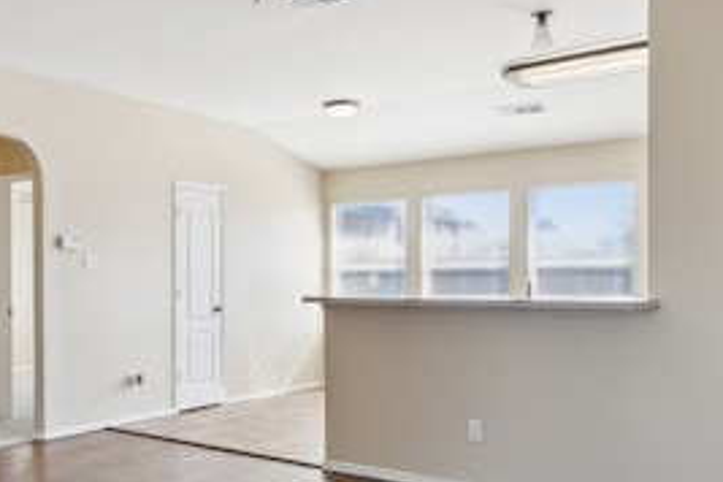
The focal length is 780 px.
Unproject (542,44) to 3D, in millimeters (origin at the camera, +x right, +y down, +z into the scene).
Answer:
(1098, -1246, 5403)

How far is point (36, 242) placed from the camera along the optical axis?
566 centimetres

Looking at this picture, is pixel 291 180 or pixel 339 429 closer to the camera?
pixel 339 429

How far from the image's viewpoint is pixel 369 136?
837 cm

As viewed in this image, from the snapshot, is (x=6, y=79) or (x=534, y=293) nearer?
(x=6, y=79)

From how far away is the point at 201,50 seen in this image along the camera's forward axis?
531 cm

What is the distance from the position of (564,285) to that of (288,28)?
184 inches

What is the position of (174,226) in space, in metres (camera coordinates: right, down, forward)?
(-1.72, -0.14, 6.91)

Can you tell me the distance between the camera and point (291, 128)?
321 inches

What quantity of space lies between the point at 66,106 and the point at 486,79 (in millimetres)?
3358

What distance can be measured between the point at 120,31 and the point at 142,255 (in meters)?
2.31

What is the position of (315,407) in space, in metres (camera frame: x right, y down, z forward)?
(-0.48, 1.61, 7.47)

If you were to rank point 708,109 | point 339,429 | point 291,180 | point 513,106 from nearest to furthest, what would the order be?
point 708,109
point 339,429
point 513,106
point 291,180

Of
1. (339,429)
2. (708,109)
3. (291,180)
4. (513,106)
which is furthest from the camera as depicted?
(291,180)

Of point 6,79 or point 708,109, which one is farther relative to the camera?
point 6,79

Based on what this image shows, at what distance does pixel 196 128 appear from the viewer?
729 cm

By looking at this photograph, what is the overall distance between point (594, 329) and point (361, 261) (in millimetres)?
5275

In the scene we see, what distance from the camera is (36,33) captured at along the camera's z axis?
15.4 ft

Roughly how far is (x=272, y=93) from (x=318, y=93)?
40cm

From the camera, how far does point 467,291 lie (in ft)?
29.6

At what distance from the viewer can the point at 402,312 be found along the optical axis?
4.77 meters

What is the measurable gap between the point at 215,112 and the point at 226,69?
1.49 metres

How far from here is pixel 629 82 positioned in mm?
7040
